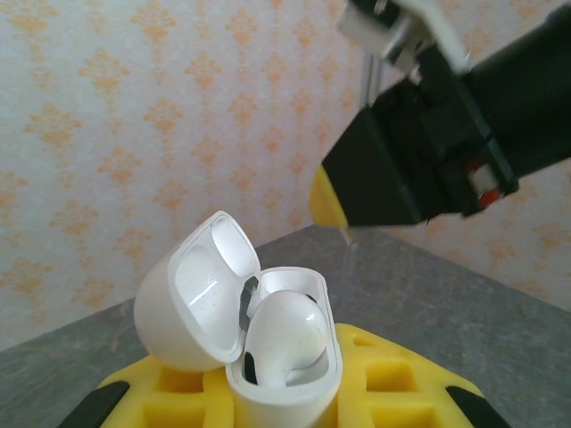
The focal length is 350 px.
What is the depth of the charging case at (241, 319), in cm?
6.2
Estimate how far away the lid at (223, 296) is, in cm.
7.4
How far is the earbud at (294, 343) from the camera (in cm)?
6.7
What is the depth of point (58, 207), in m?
0.46
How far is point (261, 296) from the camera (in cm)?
9.0
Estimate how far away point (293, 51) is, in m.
0.63
